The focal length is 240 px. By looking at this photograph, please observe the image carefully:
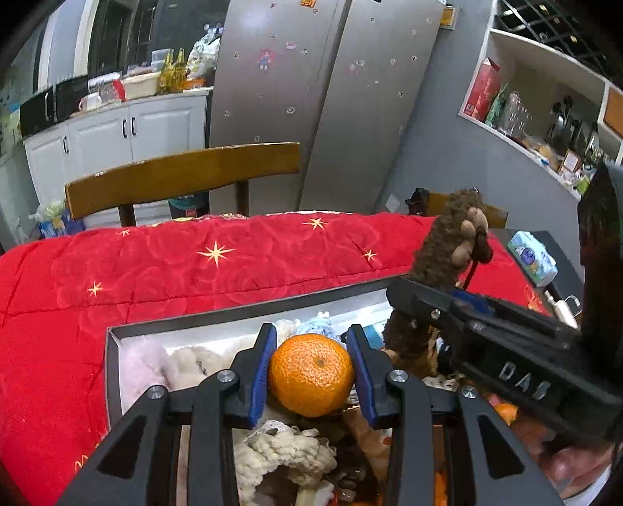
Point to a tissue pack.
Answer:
(532, 253)

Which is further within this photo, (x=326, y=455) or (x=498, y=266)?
(x=498, y=266)

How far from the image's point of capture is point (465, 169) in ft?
2.71

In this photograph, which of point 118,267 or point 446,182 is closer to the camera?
point 118,267

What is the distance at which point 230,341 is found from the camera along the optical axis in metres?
0.14

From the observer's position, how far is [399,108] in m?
0.94

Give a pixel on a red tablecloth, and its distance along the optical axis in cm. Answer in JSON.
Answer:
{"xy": [191, 273], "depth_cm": 20.2}

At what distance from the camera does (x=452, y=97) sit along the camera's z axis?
0.77 meters

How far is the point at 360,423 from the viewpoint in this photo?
0.306 ft

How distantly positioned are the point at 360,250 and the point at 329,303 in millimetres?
111

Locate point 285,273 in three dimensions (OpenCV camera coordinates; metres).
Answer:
(-0.025, 0.019, 0.228)

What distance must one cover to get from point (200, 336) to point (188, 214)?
4.051 feet

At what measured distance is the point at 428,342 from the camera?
130mm

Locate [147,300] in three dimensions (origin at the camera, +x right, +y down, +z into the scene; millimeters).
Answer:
(-142, 39, 171)

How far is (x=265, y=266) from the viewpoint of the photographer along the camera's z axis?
0.23m

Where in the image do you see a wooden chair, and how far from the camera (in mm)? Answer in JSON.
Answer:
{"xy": [183, 174], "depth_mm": 416}

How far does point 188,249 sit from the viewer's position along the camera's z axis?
0.22m

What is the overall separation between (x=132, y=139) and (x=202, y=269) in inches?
51.62

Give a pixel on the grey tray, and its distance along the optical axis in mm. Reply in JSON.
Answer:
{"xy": [112, 352], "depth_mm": 104}

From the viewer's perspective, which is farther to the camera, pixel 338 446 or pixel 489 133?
pixel 489 133

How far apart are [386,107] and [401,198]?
19.07 inches

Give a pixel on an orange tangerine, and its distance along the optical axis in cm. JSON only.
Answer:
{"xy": [310, 374], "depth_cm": 8.3}
